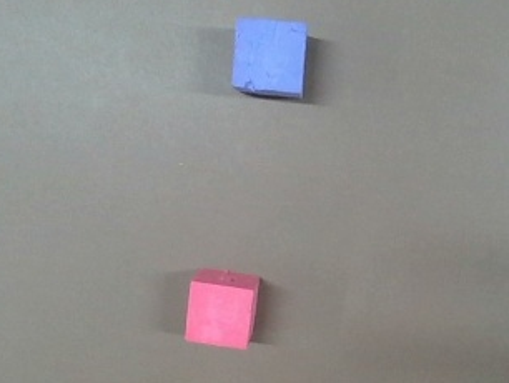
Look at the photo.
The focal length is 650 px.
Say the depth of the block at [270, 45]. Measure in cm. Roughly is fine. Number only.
56
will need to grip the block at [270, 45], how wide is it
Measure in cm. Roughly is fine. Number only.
6
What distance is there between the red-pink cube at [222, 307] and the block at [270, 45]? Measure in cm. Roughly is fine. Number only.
24
